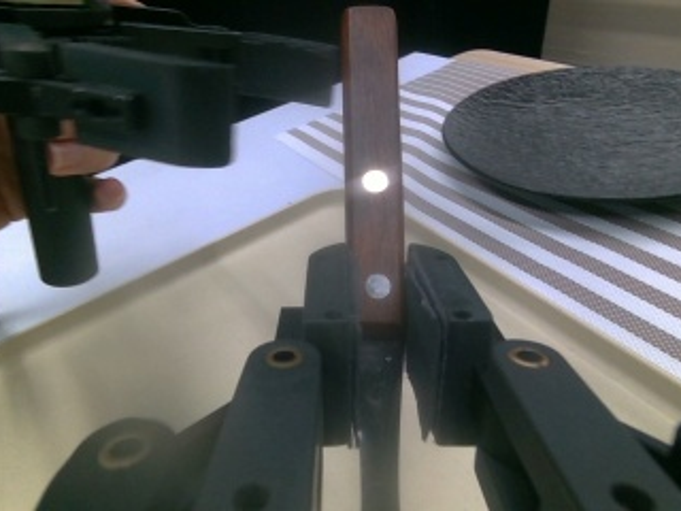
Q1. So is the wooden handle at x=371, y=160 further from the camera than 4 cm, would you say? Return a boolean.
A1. true

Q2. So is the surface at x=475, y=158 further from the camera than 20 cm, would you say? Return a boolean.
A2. true

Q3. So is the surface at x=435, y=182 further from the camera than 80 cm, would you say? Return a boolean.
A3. false

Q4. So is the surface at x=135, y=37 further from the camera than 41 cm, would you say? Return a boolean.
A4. false

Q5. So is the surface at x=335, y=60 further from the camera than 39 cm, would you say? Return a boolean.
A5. false

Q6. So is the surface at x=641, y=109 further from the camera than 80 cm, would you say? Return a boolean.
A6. false

